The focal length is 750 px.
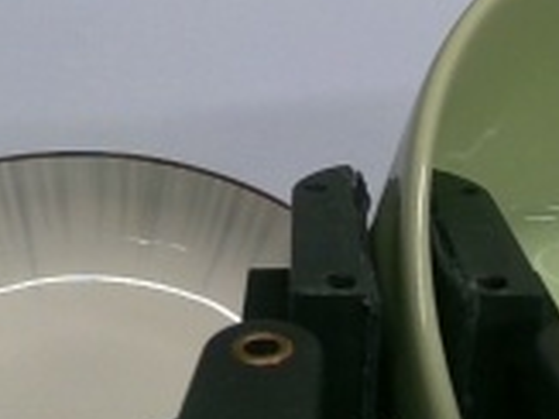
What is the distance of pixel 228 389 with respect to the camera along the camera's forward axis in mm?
65

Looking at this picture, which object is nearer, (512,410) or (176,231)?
(512,410)

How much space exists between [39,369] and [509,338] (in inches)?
5.86

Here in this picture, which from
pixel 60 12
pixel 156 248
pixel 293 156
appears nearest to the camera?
pixel 156 248

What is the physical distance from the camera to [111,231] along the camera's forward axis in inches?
8.05

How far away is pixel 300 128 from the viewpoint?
268mm

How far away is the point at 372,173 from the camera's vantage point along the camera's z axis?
0.261m

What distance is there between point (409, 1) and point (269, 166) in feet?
0.405

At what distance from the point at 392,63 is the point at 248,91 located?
0.213ft

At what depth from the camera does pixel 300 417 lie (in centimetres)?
6.1

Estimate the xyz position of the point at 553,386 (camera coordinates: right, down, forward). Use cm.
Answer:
(2.4, 1.5, 6.5)

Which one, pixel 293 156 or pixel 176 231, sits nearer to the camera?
pixel 176 231

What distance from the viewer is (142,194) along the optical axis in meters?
0.204

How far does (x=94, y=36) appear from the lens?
27.6cm

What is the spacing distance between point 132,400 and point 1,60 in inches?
5.35

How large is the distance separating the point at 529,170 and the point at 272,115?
0.479ft

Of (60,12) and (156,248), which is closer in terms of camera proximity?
(156,248)

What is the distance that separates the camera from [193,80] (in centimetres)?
27.3

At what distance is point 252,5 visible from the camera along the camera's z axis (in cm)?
30.5

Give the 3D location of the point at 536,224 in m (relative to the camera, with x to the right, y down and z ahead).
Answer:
(0.051, 0.003, 0.146)

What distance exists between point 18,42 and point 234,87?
78 millimetres

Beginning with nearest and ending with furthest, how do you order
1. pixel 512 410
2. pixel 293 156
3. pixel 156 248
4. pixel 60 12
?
pixel 512 410
pixel 156 248
pixel 293 156
pixel 60 12

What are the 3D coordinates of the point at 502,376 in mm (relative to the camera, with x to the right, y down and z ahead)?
(22, 17, 74)
